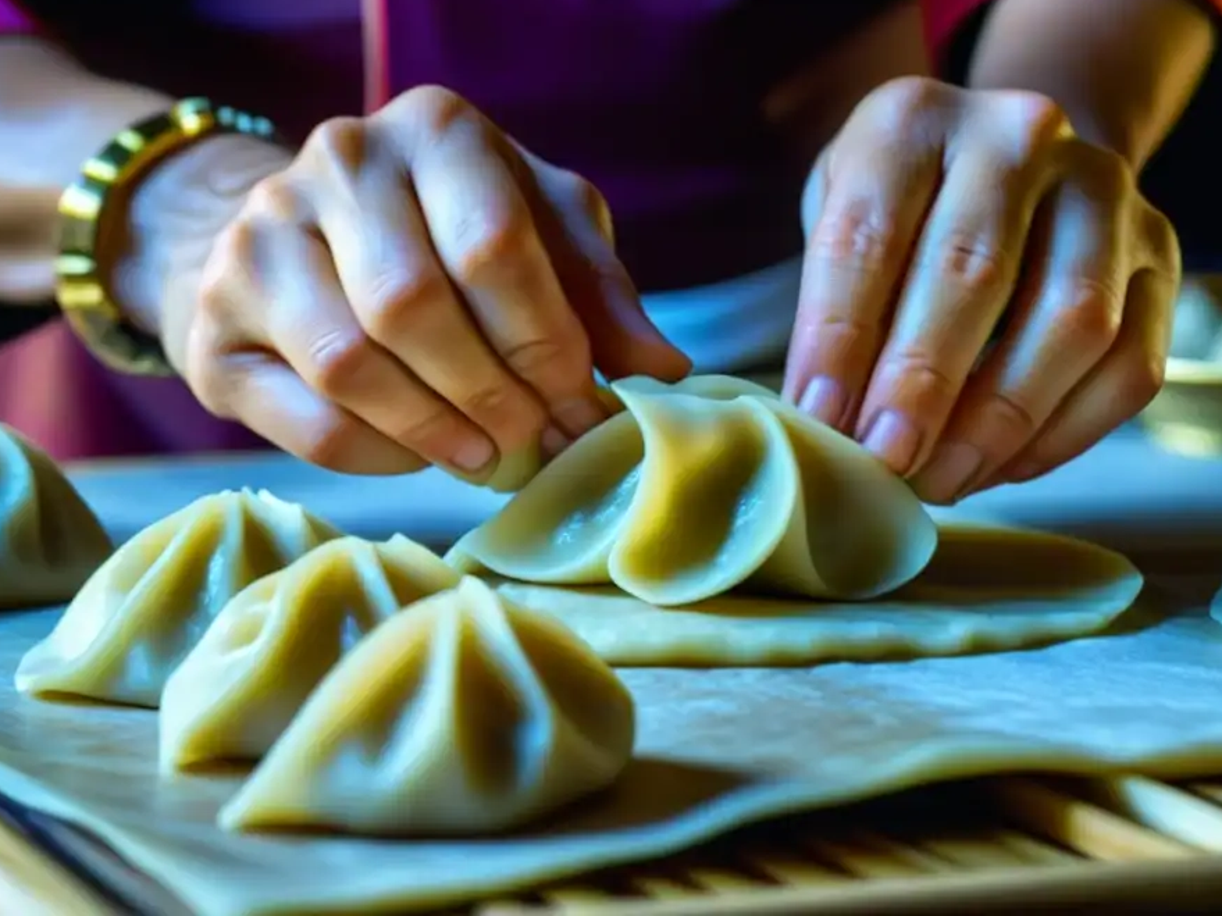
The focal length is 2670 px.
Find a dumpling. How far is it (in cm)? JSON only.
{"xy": [708, 505], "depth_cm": 59.8}
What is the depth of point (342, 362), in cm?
59.4
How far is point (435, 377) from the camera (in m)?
0.594
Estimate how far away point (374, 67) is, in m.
0.856
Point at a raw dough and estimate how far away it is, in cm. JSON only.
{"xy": [882, 628], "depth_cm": 55.6}
